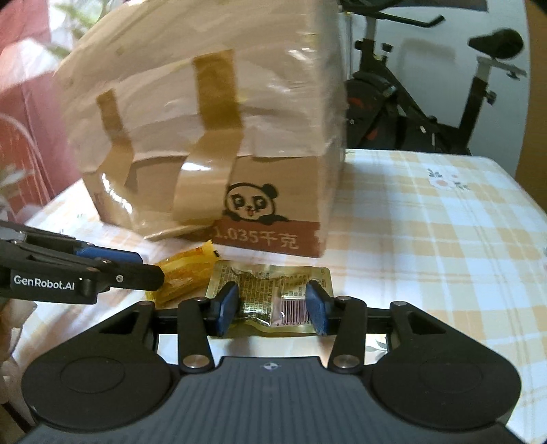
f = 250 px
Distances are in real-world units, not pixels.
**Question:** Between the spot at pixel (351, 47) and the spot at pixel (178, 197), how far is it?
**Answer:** That's roughly 1.631 metres.

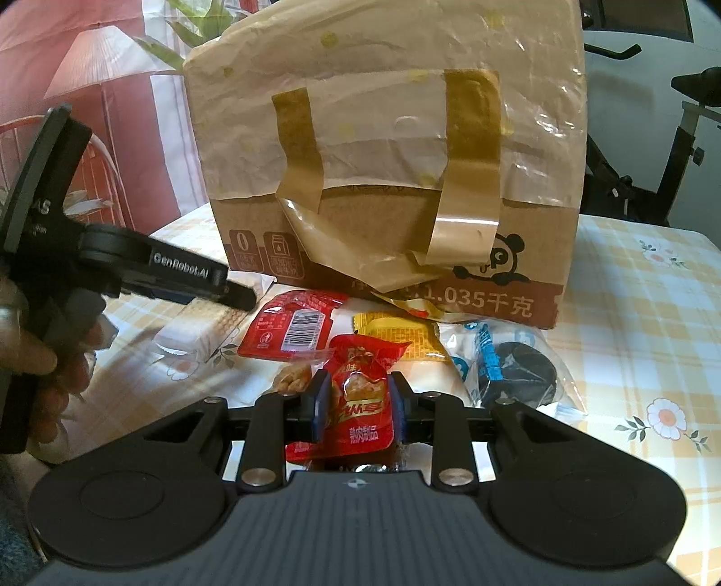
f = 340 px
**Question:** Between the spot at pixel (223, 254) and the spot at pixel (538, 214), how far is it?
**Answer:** That's roughly 0.327 metres.

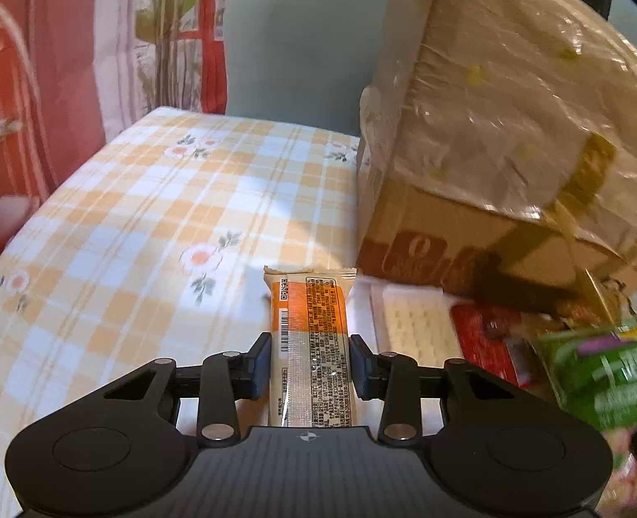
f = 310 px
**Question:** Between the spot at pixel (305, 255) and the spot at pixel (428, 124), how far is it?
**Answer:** That's roughly 0.128 metres.

